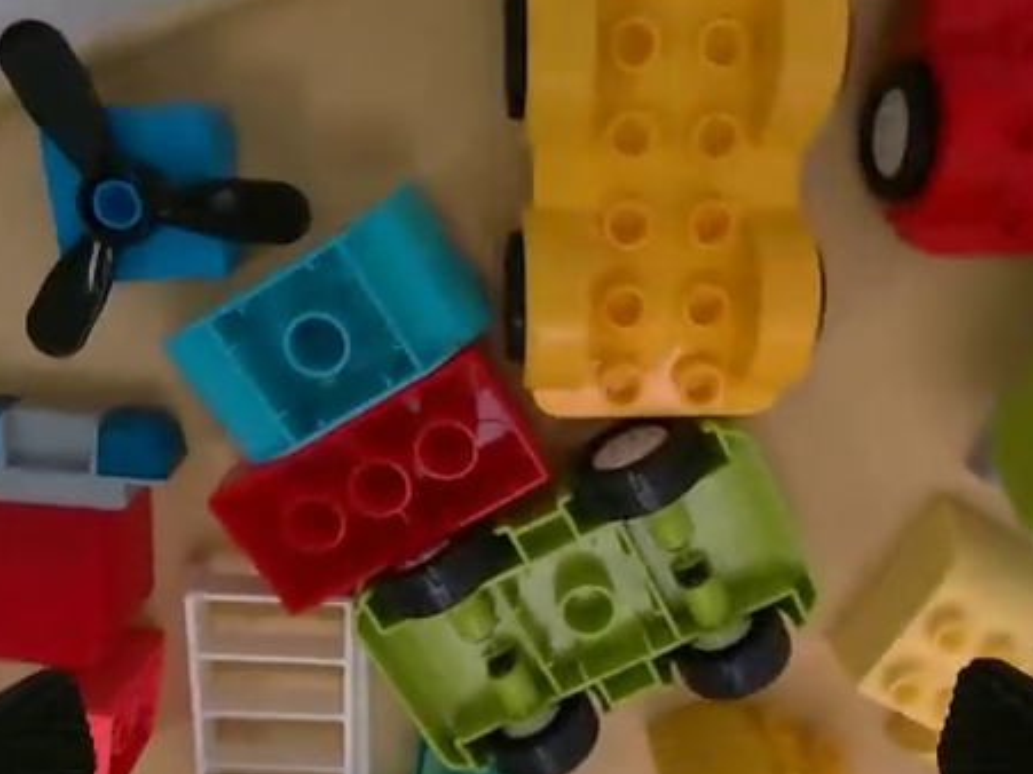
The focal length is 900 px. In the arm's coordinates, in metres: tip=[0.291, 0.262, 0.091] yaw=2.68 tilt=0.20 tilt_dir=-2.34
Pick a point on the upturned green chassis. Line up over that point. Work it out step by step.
Upturned green chassis: pixel (587, 610)
Where the gripper would land: (491, 443)
Offset right in the image: about 0.021 m
Offset up in the image: about -0.043 m
Image right, in the arm's axes = (cos(yaw), sin(yaw)) = (cos(2.68), sin(2.68)) = (-0.895, 0.445)
Image up, in the arm's axes = (-sin(yaw), cos(yaw)) = (-0.445, -0.895)
Move = offset right * image right + offset up * image up = 0.021 * (-0.895, 0.445) + (-0.043) * (-0.445, -0.895) = (0.000, 0.048) m
New position = tip + move = (0.291, 0.262) + (0.000, 0.048) = (0.291, 0.310) m
Distance to move = sqrt(0.000^2 + 0.048^2) = 0.048 m
Already lined up (within 0.02 m)? 0.048 >= 0.02, so no
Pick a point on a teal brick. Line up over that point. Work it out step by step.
Teal brick: pixel (326, 324)
Where the gripper would land: (491, 443)
Offset right in the image: about -0.033 m
Offset up in the image: about 0.025 m
Image right, in the arm's axes = (cos(yaw), sin(yaw)) = (cos(2.68), sin(2.68)) = (-0.895, 0.445)
Image up, in the arm's axes = (-sin(yaw), cos(yaw)) = (-0.445, -0.895)
Move = offset right * image right + offset up * image up = -0.033 * (-0.895, 0.445) + 0.025 * (-0.445, -0.895) = (0.018, -0.037) m
New position = tip + move = (0.291, 0.262) + (0.018, -0.037) = (0.309, 0.225) m
Distance to move = sqrt(0.018^2 + (-0.037)^2) = 0.041 m
Already lined up (within 0.02 m)? 0.041 >= 0.02, so no
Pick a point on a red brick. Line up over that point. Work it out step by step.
Red brick: pixel (379, 482)
Where the gripper would land: (491, 443)
Offset right in the image: about -0.024 m
Offset up in the image: about -0.008 m
Image right, in the arm's axes = (cos(yaw), sin(yaw)) = (cos(2.68), sin(2.68)) = (-0.895, 0.445)
Image up, in the arm's axes = (-sin(yaw), cos(yaw)) = (-0.445, -0.895)
Move = offset right * image right + offset up * image up = -0.024 * (-0.895, 0.445) + (-0.008) * (-0.445, -0.895) = (0.025, -0.004) m
New position = tip + move = (0.291, 0.262) + (0.025, -0.004) = (0.316, 0.258) m
Distance to move = sqrt(0.025^2 + (-0.004)^2) = 0.025 m
Already lined up (within 0.02 m)? 0.025 >= 0.02, so no
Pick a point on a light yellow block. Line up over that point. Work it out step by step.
Light yellow block: pixel (956, 614)
Where the gripper would land: (491, 443)
Offset right in the image: about 0.109 m
Offset up in the image: about -0.049 m
Image right, in the arm's axes = (cos(yaw), sin(yaw)) = (cos(2.68), sin(2.68)) = (-0.895, 0.445)
Image up, in the arm's axes = (-sin(yaw), cos(yaw)) = (-0.445, -0.895)
Move = offset right * image right + offset up * image up = 0.109 * (-0.895, 0.445) + (-0.049) * (-0.445, -0.895) = (-0.076, 0.092) m
New position = tip + move = (0.291, 0.262) + (-0.076, 0.092) = (0.215, 0.354) m
Distance to move = sqrt((-0.076)^2 + 0.092^2) = 0.119 m
Already lined up (within 0.02 m)? 0.119 >= 0.02, so no
